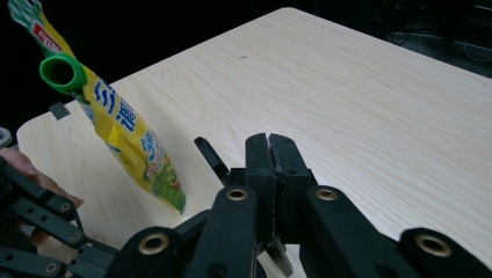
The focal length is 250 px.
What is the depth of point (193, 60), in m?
0.480
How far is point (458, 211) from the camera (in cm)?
24.9
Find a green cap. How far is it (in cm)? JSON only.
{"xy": [62, 72], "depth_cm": 14.0}
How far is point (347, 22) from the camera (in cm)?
141.2
